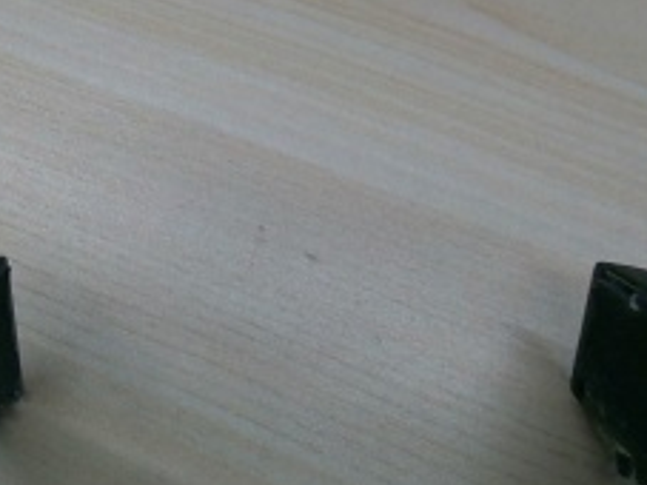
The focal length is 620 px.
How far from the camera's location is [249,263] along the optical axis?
0.111 m

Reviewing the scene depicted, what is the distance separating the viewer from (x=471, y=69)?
0.137 metres

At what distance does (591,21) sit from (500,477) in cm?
10.2

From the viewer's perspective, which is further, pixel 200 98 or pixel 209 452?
pixel 200 98

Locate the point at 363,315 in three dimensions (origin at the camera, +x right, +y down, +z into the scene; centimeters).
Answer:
(0.6, 1.3, 10.9)

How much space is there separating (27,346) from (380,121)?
8.0 cm

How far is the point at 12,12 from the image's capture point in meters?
0.130

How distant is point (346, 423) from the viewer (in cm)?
10.1

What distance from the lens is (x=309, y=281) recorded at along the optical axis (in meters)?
0.111

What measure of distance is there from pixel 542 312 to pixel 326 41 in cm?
7.1

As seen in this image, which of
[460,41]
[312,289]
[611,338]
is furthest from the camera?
[460,41]

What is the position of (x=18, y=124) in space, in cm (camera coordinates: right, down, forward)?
(-6.1, -2.4, 11.7)

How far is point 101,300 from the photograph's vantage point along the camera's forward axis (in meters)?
0.104

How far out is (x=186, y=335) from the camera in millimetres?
103

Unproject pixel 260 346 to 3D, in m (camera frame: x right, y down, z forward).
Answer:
(-0.011, 0.018, 0.104)

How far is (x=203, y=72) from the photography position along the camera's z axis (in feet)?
0.421

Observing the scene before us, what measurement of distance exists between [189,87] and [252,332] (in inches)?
2.14

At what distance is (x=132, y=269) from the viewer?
10.7cm

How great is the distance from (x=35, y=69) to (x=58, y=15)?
0.053ft

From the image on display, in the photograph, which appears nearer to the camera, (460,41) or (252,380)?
(252,380)

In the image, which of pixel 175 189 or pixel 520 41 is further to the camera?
pixel 520 41

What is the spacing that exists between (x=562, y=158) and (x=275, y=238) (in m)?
0.060

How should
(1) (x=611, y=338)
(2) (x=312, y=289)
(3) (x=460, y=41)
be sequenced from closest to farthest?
(1) (x=611, y=338), (2) (x=312, y=289), (3) (x=460, y=41)
